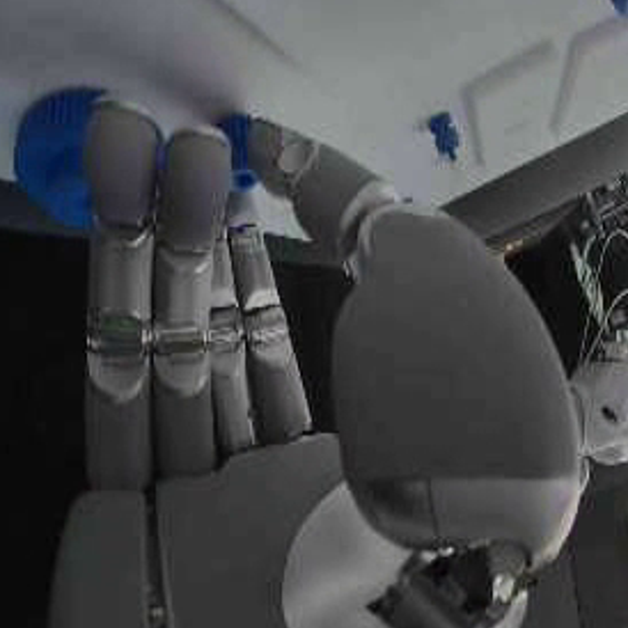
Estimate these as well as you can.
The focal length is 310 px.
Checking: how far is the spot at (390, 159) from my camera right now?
17.5 centimeters

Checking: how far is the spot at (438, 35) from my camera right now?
8.8 centimeters

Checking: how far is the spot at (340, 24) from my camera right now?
7.6 centimeters

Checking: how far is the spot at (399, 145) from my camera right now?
16.2 centimeters

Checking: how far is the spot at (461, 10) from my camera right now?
7.7 centimeters

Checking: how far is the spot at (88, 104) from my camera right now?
7.3 centimeters

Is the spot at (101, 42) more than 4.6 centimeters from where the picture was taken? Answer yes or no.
yes

